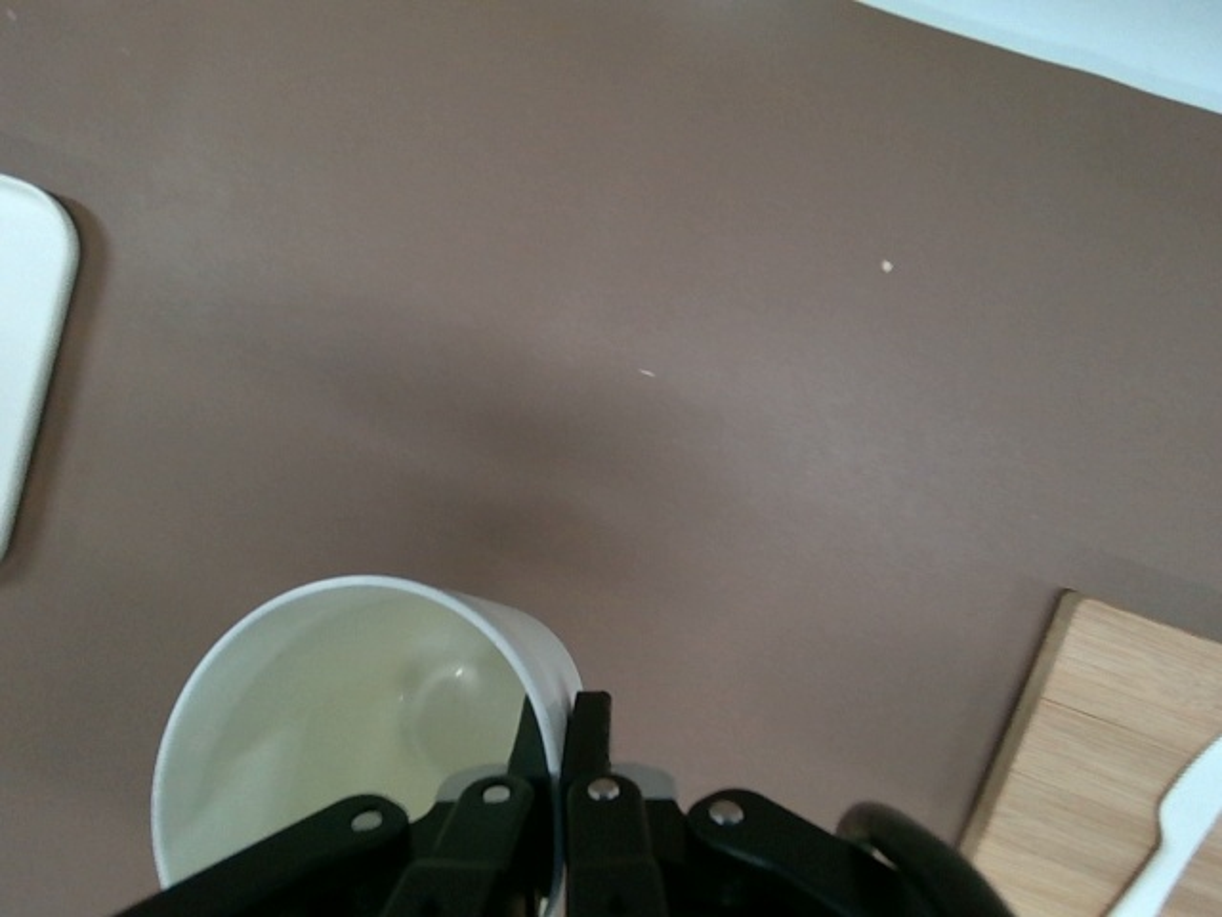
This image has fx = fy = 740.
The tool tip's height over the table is 8.2 inches.
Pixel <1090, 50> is 0.0 inches above the table.
